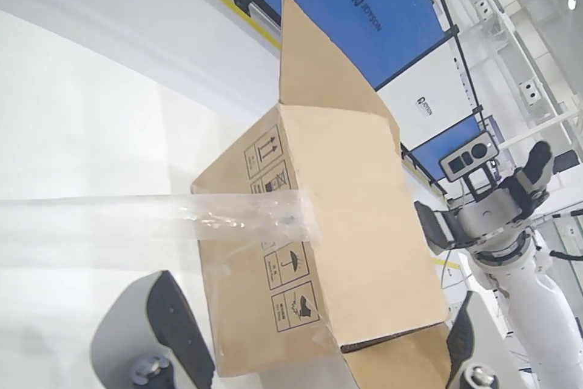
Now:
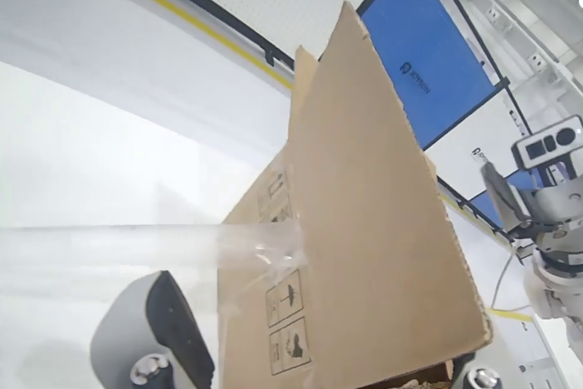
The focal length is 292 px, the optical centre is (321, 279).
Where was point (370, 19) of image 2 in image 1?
out of view
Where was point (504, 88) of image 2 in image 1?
[453, 36]
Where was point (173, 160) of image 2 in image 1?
[132, 105]
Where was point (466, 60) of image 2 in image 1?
out of view
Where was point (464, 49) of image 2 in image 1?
out of view
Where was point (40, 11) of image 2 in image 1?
out of view
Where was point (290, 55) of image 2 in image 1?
out of view
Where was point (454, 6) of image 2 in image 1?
out of view
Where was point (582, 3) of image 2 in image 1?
out of view
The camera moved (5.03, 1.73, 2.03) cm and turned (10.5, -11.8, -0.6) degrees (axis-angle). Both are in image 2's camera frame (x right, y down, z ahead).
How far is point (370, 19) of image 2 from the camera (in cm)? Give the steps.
Same point in image 1: out of view, so can't triangulate
Depth ≈ 184.9 cm
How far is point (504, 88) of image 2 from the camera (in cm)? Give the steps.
Same point in image 1: (453, 36)
Lens distortion: too large to triangulate
Depth ≈ 241.7 cm
